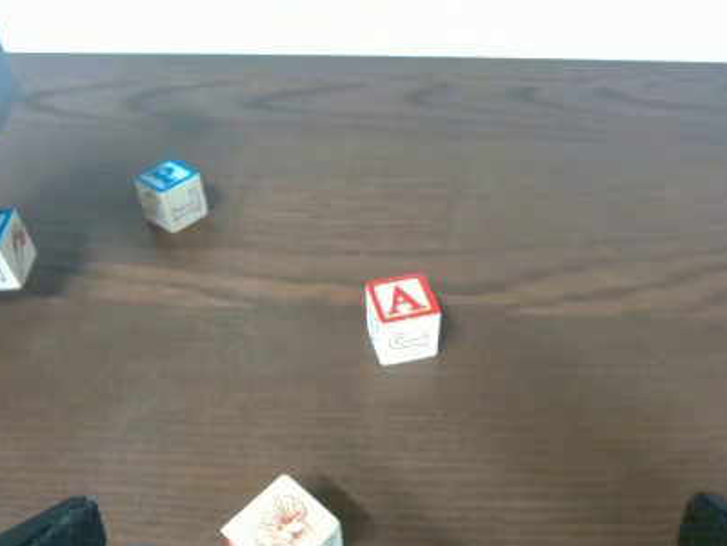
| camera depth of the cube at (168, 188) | 0.351 metres |
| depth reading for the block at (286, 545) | 0.201 metres |
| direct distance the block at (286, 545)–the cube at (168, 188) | 0.237 metres |
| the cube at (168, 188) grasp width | 0.040 metres |
